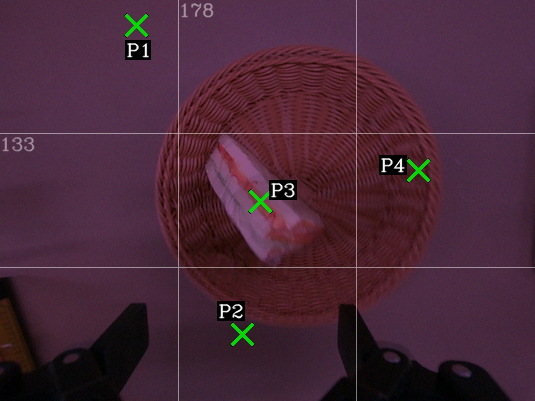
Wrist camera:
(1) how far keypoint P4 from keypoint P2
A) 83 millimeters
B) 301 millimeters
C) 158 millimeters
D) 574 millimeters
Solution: B
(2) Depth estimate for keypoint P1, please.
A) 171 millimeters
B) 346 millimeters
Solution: B
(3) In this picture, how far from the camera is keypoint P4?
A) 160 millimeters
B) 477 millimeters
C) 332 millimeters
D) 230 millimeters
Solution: C
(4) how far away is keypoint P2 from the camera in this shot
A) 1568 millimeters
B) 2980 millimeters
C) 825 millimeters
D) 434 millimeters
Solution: D
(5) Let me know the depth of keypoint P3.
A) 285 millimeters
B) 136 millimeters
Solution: A
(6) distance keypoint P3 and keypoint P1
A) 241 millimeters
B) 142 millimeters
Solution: A
